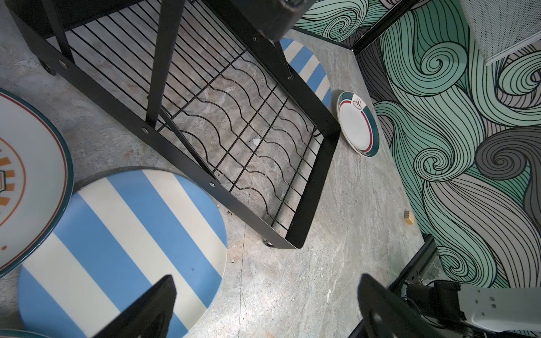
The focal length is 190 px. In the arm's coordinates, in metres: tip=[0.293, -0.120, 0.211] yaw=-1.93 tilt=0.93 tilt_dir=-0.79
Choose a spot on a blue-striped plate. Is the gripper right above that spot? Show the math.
Blue-striped plate: at (139, 228)
Spot straight below the gripper: (191, 261)
Gap right in the image: about -0.066 m
Gap up in the image: about 0.037 m
Image right, in the arm's axes = (cos(yaw), sin(yaw)) = (cos(-1.93), sin(-1.93)) = (-0.352, -0.936)
Image up, in the arm's axes = (-sin(yaw), cos(yaw)) = (0.936, -0.352)
Move = gap right * image right + gap up * image up = -0.066 * (-0.352, -0.936) + 0.037 * (0.936, -0.352) = (0.058, 0.049) m
Target = tip + move = (0.293, -0.120) + (0.058, 0.049) = (0.351, -0.071) m
Length of the move = sqrt(0.058^2 + 0.049^2) = 0.076 m
Lined up (within 0.02 m)? 0.076 >= 0.02, so no
